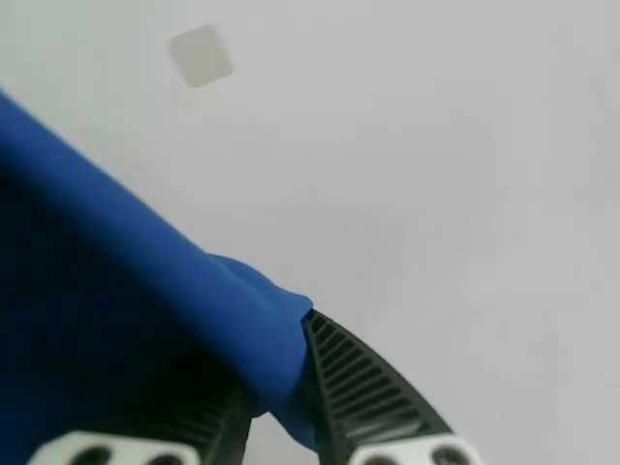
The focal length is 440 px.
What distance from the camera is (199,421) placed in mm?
82

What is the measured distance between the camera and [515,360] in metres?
0.371

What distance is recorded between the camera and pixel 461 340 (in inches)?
14.45

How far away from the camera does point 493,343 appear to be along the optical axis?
369mm

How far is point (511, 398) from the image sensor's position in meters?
0.371

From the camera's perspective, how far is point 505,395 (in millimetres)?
371

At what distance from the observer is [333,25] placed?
346 mm

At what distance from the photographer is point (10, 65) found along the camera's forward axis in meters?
0.338
